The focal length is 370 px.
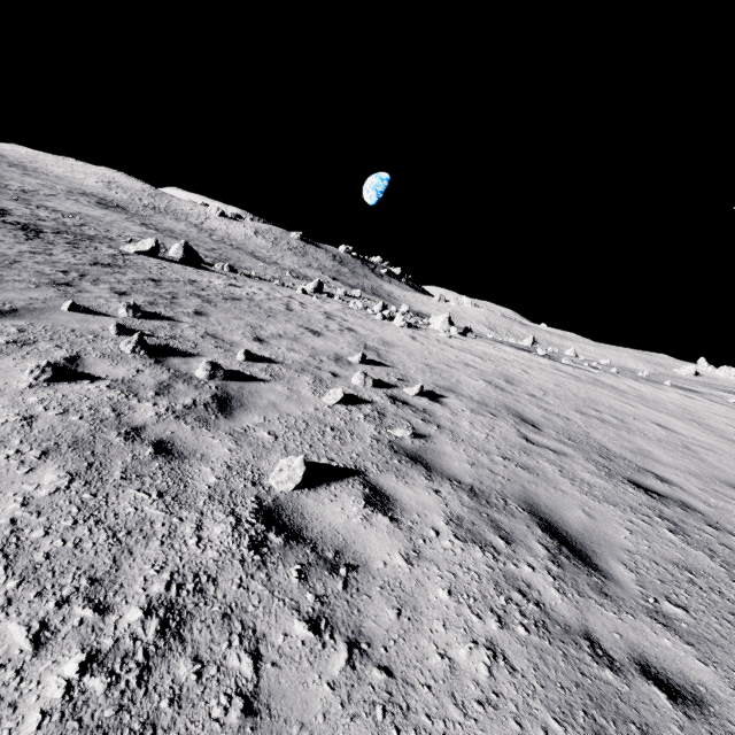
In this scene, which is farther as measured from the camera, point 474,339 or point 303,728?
point 474,339

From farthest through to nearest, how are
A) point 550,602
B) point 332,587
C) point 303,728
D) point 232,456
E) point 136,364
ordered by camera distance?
point 136,364 → point 232,456 → point 550,602 → point 332,587 → point 303,728

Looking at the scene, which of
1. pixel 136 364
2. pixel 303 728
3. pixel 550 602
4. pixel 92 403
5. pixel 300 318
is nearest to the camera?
pixel 303 728

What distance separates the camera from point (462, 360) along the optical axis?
1294 centimetres

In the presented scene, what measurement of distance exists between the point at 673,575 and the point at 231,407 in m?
5.09

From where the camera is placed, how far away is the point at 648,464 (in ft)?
23.0

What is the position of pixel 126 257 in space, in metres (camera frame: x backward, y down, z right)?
(-17.31, -5.17, -11.33)

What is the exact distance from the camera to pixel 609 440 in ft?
25.9

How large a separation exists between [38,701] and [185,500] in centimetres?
137

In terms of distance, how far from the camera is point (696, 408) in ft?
45.3

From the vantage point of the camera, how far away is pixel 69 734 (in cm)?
142

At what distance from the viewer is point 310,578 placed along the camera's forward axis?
2430mm

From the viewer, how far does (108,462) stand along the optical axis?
118 inches

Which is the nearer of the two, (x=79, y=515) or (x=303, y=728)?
(x=303, y=728)

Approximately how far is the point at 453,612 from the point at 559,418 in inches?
285

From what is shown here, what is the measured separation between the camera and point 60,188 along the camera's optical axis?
180ft

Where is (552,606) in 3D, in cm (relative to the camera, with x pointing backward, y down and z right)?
(-277, 180, 140)

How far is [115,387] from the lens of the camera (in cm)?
427

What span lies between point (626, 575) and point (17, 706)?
14.2 feet

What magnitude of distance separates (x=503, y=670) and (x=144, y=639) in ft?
6.52

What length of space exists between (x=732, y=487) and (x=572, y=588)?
21.2 feet

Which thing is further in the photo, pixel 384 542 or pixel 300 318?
pixel 300 318

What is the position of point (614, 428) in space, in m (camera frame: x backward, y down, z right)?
(-8.88, 1.48, 5.98)
